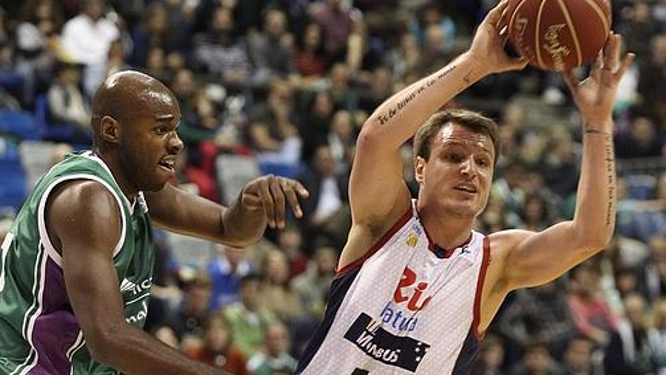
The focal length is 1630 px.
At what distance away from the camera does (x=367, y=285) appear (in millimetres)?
6110

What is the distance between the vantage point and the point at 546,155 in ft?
54.2

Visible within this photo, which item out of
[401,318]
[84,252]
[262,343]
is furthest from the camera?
[262,343]

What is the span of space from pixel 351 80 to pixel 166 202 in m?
11.1

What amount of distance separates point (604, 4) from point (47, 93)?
946 centimetres

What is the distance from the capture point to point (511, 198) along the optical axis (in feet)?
50.9

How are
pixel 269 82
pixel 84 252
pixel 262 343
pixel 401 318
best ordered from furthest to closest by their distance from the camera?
1. pixel 269 82
2. pixel 262 343
3. pixel 401 318
4. pixel 84 252

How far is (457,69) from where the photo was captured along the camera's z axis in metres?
5.98

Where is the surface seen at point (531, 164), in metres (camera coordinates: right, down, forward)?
(1.97, -0.22, 16.20)

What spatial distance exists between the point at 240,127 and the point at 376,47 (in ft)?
10.4

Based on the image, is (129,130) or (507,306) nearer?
(129,130)

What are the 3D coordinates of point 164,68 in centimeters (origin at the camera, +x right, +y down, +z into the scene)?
(-162, -115, 1561)

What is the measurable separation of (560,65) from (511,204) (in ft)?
30.6

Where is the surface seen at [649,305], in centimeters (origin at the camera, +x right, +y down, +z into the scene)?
(304, 113, 1572)

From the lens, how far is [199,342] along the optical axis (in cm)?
1230

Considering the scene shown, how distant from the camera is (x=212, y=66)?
16.4 meters

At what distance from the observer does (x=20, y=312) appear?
536cm

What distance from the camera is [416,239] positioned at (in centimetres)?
620

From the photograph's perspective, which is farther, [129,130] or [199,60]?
[199,60]

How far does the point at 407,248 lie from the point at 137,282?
1.14m

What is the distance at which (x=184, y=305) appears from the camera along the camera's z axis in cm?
1272

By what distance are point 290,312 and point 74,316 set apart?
826cm
